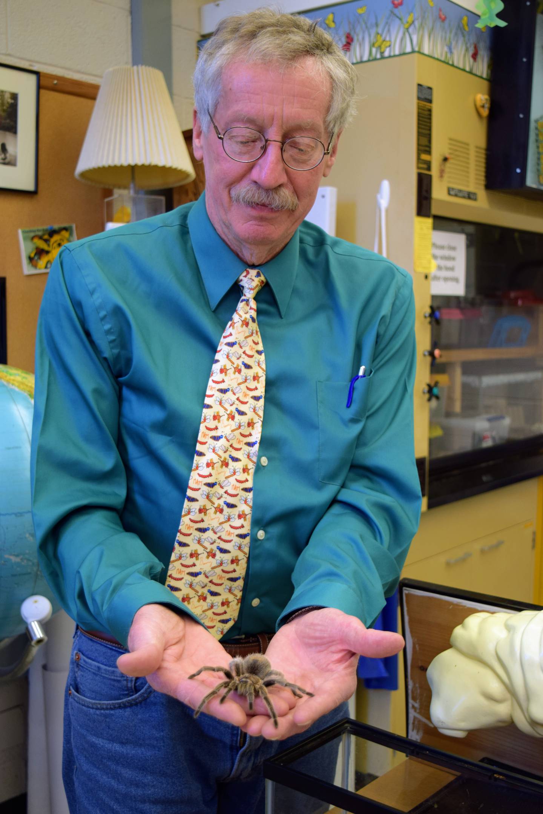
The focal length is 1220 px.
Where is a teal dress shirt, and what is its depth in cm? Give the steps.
Pixel: (155, 414)
Edges: (37, 365), (418, 482)
Apparent span = √((418 - 37)² + (482 - 365)²) = 399 px
Actual span ≈ 52.1 cm
Depth = focal length × actual span / apparent span = 1220 × 52.1 / 399 = 159.3 cm
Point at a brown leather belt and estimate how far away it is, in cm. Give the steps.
Pixel: (229, 646)
Edges: (79, 628), (266, 644)
Apparent span = √((266 - 79)² + (644 - 628)²) = 188 px
Actual span ≈ 24.8 cm
Depth = focal length × actual span / apparent span = 1220 × 24.8 / 188 = 160.9 cm
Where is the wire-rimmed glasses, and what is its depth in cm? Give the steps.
Pixel: (256, 146)
Edges: (217, 136), (328, 155)
Apparent span = √((328 - 217)² + (155 - 136)²) = 113 px
Actual span ≈ 14.0 cm
Depth = focal length × actual span / apparent span = 1220 × 14.0 / 113 = 151.2 cm
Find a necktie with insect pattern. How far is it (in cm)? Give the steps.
Pixel: (224, 474)
Edges: (205, 623), (251, 268)
Apparent span = √((251 - 205)² + (623 - 268)²) = 358 px
Actual span ≈ 46.5 cm
Depth = focal length × actual span / apparent span = 1220 × 46.5 / 358 = 158.5 cm
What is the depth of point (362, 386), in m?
1.633
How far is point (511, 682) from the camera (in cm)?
150.6
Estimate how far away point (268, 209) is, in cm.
152.8
